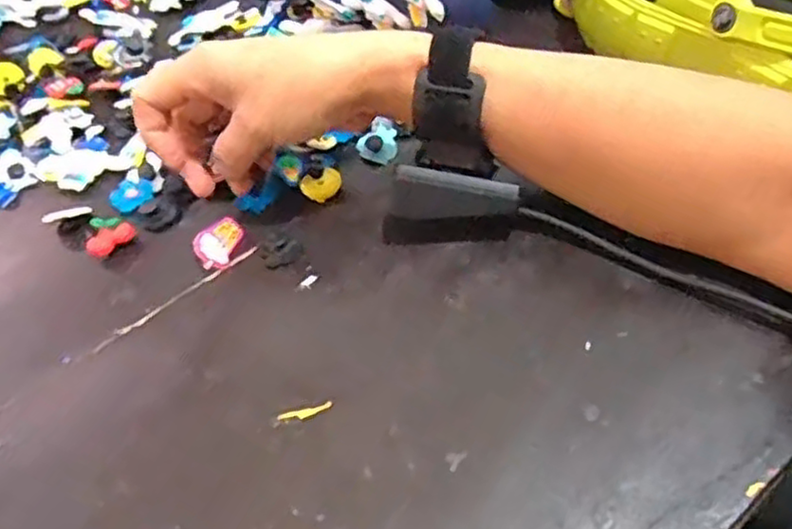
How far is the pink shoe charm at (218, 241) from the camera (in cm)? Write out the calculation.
Opposite edges: (196, 260), (243, 230)
True span ~ 3.2 cm
Apparent span = sqrt((243 - 196)**2 + (260 - 230)**2) = 56 px
Focal length ~ 700 px
Distance = focal length * true span / apparent span = 700 * 3.2 / 56 = 40.0 cm
